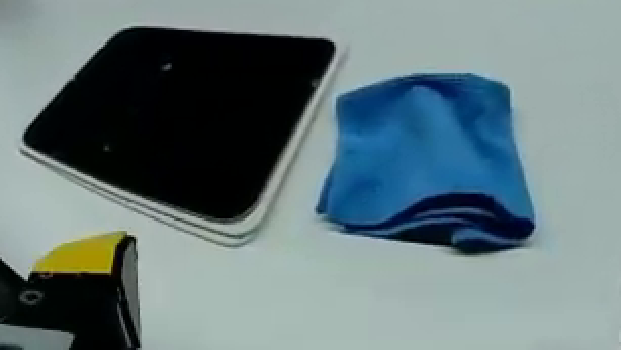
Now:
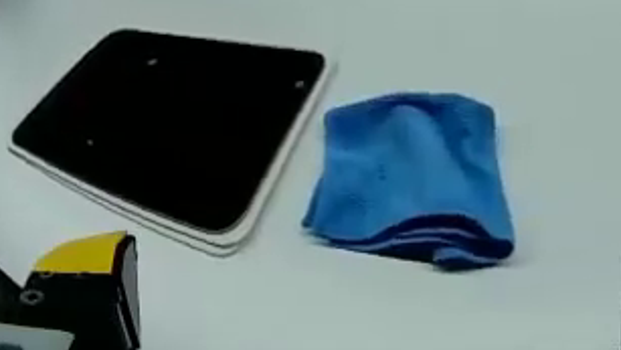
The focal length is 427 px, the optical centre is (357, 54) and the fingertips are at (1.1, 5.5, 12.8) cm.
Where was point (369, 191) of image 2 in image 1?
[382, 174]
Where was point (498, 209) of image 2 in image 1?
[517, 187]
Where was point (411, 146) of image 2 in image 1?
[425, 127]
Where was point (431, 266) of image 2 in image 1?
[449, 248]
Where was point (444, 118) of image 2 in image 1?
[457, 98]
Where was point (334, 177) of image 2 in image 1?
[347, 161]
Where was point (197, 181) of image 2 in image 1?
[207, 173]
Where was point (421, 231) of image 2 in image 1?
[438, 212]
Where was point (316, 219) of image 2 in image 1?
[329, 205]
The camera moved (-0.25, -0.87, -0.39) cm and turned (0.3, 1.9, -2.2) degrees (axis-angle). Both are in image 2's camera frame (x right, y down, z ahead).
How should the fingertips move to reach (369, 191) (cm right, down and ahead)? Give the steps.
Match in image 1: (382, 174)
Lens distortion: too large to triangulate
Estimated depth ≈ 21.0 cm
Right of the camera ≈ 0.6 cm
Down from the camera ≈ 7.0 cm
From the fingertips = (right, down, depth) - fingertips = (0.6, 7.0, 21.0) - (1.1, 5.5, 12.8) = (-0.5, 1.5, 8.2) cm
Between the fingers? no
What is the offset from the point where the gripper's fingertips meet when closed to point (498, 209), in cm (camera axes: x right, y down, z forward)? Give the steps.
Match in image 1: (517, 187)
Lens distortion: too large to triangulate
Estimated depth ≈ 18.6 cm
Right of the camera ≈ 6.7 cm
Down from the camera ≈ 7.4 cm
From the fingertips = (right, down, depth) - fingertips = (6.7, 7.4, 18.6) - (1.1, 5.5, 12.8) = (5.6, 1.9, 5.8) cm
Between the fingers? no
